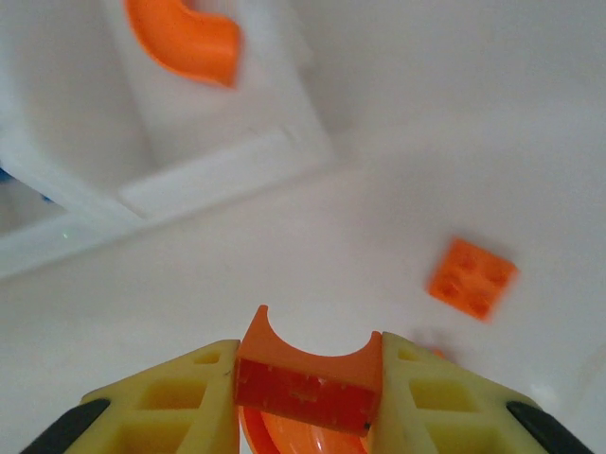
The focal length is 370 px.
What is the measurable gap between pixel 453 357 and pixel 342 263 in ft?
0.250

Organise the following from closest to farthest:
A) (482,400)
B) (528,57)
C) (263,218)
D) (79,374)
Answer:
(482,400) < (528,57) < (263,218) < (79,374)

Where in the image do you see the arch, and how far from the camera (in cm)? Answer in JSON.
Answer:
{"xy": [309, 364], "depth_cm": 7.6}

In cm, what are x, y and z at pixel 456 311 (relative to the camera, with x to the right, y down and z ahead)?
(8.0, 4.4, 19.1)

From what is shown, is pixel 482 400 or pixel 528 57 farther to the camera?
pixel 528 57

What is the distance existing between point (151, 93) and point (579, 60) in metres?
0.217

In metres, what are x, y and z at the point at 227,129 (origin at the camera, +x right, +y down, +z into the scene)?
(-0.041, -0.055, 0.208)

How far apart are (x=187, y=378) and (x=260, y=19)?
0.359 ft

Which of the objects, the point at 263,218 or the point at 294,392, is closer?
the point at 294,392

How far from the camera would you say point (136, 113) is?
22.0cm

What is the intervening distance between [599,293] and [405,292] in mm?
88

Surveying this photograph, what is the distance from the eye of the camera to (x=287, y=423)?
0.096 metres

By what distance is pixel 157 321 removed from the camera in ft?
0.797

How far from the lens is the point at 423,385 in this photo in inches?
2.81

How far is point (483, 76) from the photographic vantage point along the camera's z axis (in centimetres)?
17.3

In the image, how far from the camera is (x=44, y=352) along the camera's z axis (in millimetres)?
275

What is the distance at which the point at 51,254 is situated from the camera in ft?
0.709

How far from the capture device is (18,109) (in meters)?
0.151
